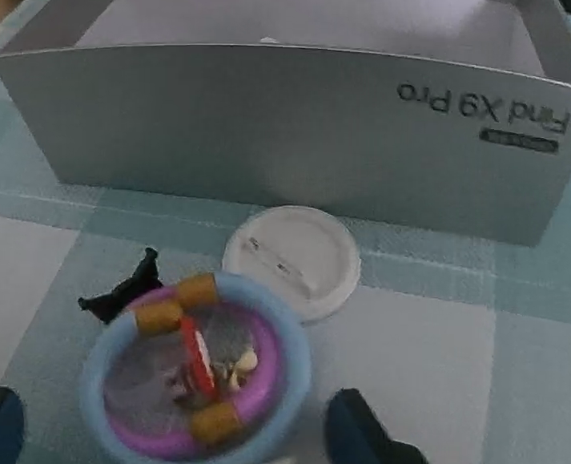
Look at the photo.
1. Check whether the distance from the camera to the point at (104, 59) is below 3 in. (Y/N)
N
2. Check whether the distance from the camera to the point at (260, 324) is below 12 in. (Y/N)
Y
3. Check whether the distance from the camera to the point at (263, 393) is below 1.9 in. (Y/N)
N
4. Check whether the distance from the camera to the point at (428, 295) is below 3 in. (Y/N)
N
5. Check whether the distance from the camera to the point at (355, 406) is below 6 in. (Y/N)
Y
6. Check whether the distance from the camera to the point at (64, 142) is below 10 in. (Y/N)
Y
